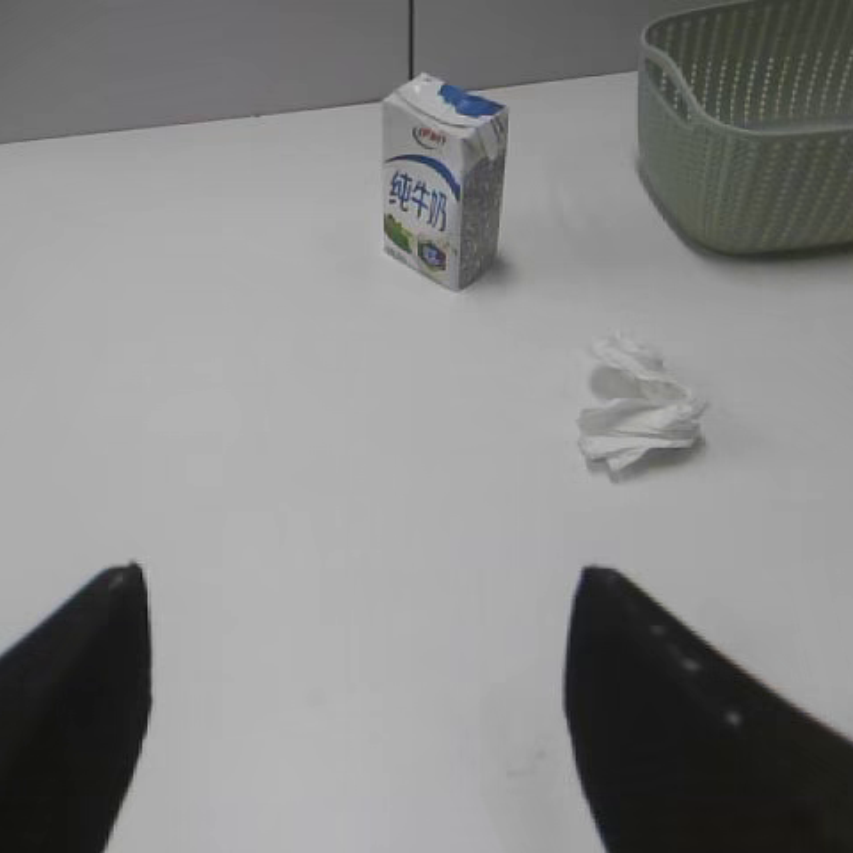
If I'm looking through this camera, how far away is the milk carton at (445, 134), in centimeters? Reply in plain English.
The depth is 44.9 centimeters.
can u tell if the milk carton at (445, 134) is left or right of gripper
Reply in plain English.
The answer is right.
What is the up/down distance the TCP must travel in the tool frame to align with the milk carton at (445, 134), in centimeters? Reply in plain English.
Jog 3.8 centimeters up.
